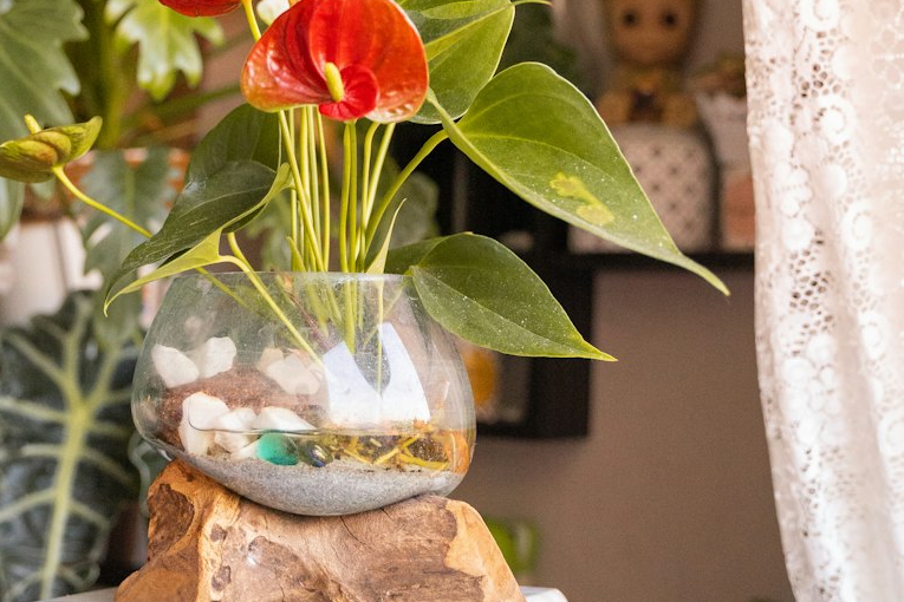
Query: Give me the range from the camera to the wooden root stand located at <312, 560>.
Result: 109.6 cm
Query: How long would the round glass vase located at <306, 388> be if I held it up to a ruler?
Result: 15.7 cm
